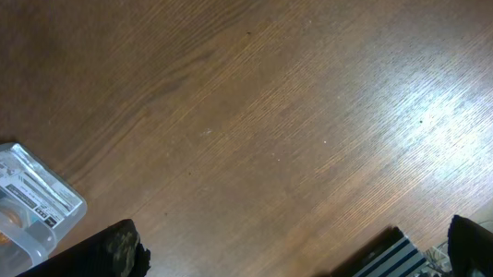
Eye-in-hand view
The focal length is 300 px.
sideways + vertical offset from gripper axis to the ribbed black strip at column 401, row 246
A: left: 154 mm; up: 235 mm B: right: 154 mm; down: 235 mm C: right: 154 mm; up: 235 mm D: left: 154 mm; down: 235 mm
B: right: 154 mm; down: 235 mm
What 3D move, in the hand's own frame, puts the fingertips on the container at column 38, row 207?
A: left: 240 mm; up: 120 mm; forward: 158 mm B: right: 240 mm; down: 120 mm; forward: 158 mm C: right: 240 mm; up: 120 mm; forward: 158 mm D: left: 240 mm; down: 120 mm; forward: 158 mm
D: left: 240 mm; down: 120 mm; forward: 158 mm
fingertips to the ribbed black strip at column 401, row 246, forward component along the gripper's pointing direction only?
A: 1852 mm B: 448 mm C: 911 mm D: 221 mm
D: 221 mm
